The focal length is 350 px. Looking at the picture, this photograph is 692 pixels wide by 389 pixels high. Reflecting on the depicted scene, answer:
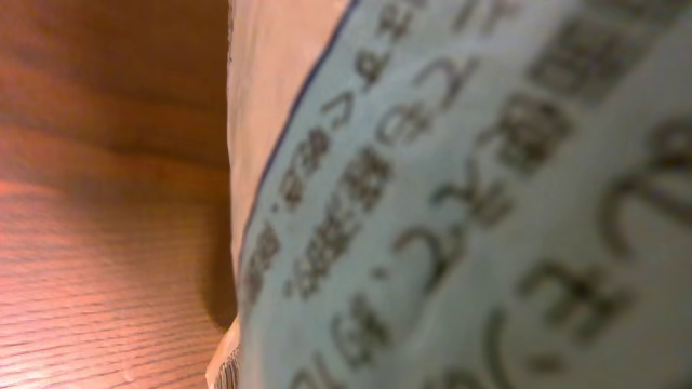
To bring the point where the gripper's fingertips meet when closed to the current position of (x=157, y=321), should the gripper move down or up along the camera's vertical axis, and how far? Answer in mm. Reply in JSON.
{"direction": "down", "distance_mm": 26}

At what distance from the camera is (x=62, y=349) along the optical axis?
143 millimetres

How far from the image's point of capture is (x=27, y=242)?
0.137m

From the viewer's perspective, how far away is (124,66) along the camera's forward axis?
0.161 meters

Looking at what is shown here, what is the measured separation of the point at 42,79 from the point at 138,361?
129 mm

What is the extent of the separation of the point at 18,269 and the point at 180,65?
11.2 cm

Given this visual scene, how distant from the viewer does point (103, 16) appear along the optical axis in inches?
6.15

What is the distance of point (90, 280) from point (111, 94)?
0.083 m

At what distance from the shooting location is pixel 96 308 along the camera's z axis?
15.0 centimetres

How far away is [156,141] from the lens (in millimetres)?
168

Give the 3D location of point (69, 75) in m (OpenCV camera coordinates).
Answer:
(-0.116, -0.050, 0.148)

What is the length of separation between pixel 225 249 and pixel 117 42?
11.1 cm

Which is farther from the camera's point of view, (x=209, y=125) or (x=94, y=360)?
(x=209, y=125)

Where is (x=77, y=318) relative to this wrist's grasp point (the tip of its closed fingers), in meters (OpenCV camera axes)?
(-0.112, 0.018, 0.051)

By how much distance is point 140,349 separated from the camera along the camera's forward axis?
0.160 meters

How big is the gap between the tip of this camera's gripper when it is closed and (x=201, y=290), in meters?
0.112

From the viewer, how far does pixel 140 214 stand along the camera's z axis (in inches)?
6.40

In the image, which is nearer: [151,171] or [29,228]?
[29,228]

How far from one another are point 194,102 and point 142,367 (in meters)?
0.130

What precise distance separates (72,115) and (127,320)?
0.305 feet

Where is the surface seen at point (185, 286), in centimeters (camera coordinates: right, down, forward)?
(-7.8, 4.7, 17.3)

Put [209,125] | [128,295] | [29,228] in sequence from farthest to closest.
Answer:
1. [209,125]
2. [128,295]
3. [29,228]

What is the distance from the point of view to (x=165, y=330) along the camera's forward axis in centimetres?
16.7

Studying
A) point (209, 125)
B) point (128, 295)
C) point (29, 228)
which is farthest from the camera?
point (209, 125)

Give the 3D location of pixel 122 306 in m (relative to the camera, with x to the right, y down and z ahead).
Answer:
(-0.099, 0.051, 0.156)
